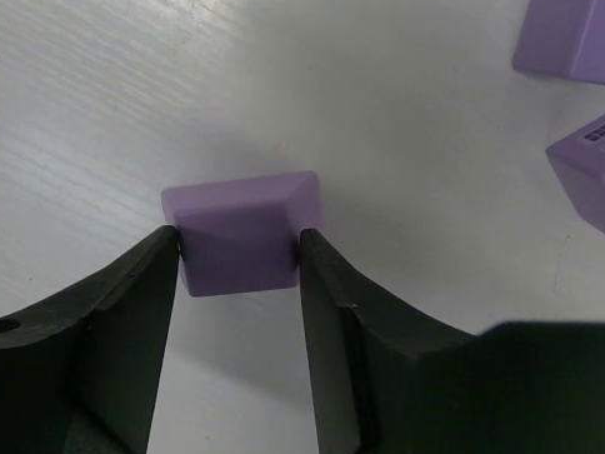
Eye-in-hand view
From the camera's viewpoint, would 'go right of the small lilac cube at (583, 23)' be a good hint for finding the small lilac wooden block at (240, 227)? No
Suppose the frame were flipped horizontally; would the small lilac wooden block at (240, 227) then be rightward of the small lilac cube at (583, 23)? Yes
